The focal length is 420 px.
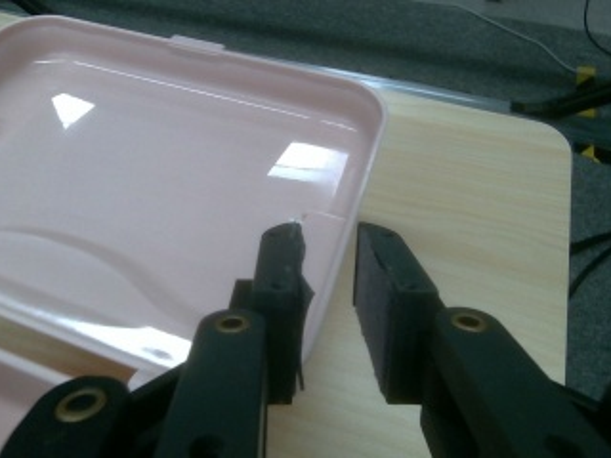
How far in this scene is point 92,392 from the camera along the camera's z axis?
0.057 metres

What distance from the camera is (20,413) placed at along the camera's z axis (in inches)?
9.10

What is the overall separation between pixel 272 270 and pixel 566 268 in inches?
10.12

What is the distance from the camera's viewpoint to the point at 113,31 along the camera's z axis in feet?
0.725

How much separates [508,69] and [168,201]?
1.238 meters

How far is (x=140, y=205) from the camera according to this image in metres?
0.187

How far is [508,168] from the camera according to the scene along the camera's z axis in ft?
0.995

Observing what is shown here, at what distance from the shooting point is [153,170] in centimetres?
19.7

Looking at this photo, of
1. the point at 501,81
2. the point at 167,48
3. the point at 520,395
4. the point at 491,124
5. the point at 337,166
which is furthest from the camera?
the point at 501,81

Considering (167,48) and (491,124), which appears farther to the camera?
(491,124)

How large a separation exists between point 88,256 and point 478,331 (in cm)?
15.9

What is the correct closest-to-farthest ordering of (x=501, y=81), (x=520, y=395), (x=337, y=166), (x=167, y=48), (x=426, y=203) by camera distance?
(x=520, y=395) → (x=337, y=166) → (x=167, y=48) → (x=426, y=203) → (x=501, y=81)

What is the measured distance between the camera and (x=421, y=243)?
278 millimetres

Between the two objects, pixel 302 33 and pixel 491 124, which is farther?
pixel 302 33

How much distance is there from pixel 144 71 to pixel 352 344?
198 millimetres

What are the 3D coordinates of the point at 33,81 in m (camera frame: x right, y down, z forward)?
(-0.153, -0.083, 0.225)

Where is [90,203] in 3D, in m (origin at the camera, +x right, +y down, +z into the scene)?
(-0.098, -0.012, 0.186)

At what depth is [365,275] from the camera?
92mm

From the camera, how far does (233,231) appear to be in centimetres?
18.2

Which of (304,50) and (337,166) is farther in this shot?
(304,50)

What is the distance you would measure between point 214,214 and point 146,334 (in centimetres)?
5.9

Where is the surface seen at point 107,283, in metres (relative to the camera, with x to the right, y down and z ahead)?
(-0.081, 0.022, 0.167)

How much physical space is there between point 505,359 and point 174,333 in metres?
0.131
